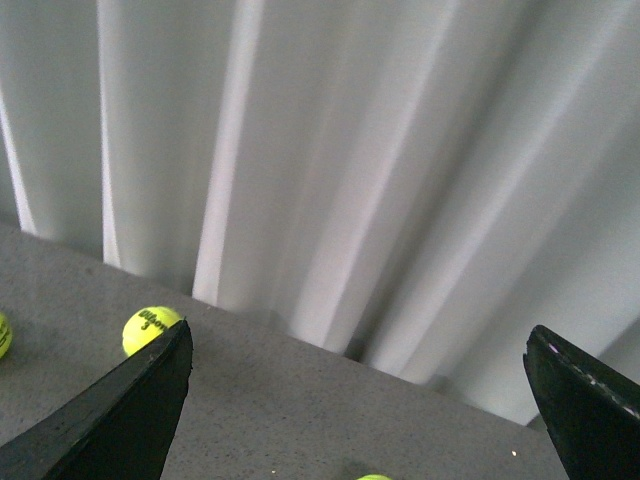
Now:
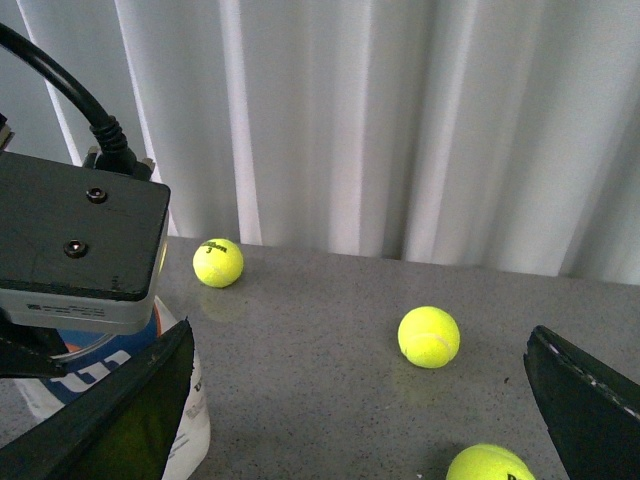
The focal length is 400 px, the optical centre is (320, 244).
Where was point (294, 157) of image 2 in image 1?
[277, 228]
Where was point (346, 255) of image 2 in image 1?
[307, 344]
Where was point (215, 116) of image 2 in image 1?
[196, 158]
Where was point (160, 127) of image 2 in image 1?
[124, 156]
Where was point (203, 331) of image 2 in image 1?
hidden
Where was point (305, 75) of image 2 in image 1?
[314, 148]
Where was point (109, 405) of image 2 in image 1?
on the gripper
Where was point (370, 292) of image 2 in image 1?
[323, 409]
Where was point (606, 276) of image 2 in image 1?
hidden
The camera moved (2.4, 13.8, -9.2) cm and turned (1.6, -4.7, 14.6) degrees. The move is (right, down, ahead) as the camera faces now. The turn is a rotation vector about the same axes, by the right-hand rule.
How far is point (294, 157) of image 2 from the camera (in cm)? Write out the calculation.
In image 1: (277, 228)
Lens distortion: small
Without the rotation = (277, 228) rotated by (-1.6, 4.7, -14.6) degrees = (308, 246)
Parallax in y = 246 - 157 = 89 px
Pixels from centre = 246 - 244 = 2 px
Depth = (focal length * move down - pixels from centre * move ahead) / parallax = (400 * 13.8 - 2 * (-9.2)) / 89 = (5520 - (-18.4)) / 89 = 5538.4 / 89 = 62.2 cm
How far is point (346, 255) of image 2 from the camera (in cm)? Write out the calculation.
In image 1: (307, 344)
Lens distortion: small
Without the rotation = (307, 344) rotated by (-1.6, 4.7, -14.6) degrees = (367, 352)
Parallax in y = 352 - 255 = 97 px
Pixels from centre = 352 - 244 = 108 px
Depth = (focal length * move down - pixels from centre * move ahead) / parallax = (400 * 13.8 - 108 * (-9.2)) / 97 = (5520 - (-993.6)) / 97 = 6513.6 / 97 = 67.2 cm
